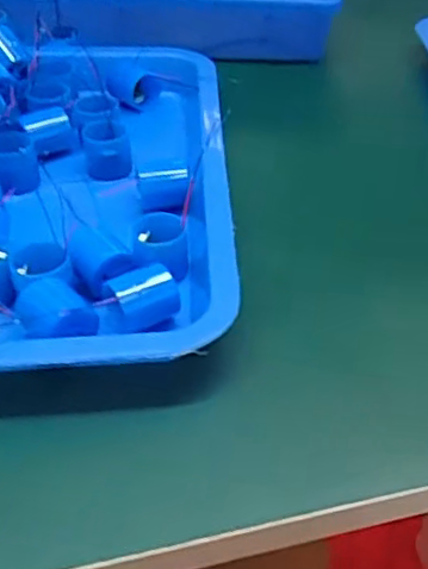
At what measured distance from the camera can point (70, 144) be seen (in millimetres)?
508

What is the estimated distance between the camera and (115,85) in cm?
55.3

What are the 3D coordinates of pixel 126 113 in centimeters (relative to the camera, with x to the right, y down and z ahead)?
(-6.5, -13.2, 55.3)

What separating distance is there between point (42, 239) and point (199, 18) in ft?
0.984

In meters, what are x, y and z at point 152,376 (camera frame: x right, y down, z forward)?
(-0.028, 0.043, 0.350)

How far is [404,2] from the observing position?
0.822 meters

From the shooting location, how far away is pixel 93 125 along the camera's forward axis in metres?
0.490

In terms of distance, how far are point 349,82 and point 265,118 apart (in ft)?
0.411

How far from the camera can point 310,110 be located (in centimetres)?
57.1

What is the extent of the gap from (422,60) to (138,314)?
0.445 meters

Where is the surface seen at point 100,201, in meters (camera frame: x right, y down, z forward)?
(-0.065, -0.050, 0.429)

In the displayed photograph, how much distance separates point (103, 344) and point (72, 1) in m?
0.371

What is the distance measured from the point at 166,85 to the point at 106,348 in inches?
11.47

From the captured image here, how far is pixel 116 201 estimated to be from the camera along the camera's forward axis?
17.08 inches

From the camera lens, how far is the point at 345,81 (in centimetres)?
63.3

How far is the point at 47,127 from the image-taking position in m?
0.492

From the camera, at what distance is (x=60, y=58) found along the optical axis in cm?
55.9
